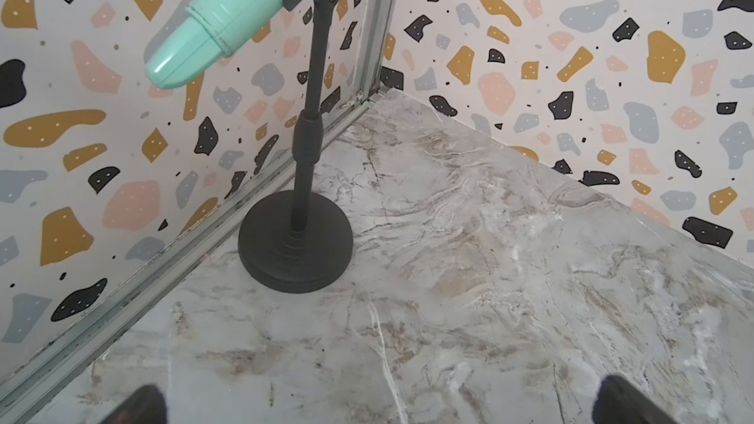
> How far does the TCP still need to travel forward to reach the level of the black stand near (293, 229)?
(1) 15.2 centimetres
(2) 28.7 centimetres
2
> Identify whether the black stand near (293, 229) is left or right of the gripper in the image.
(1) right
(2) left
2
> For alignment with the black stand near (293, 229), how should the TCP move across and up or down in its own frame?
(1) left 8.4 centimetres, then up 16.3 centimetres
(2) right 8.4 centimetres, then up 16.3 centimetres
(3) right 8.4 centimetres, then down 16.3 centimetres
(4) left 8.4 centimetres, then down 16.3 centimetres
4
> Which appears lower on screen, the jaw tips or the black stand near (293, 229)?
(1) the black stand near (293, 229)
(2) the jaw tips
2
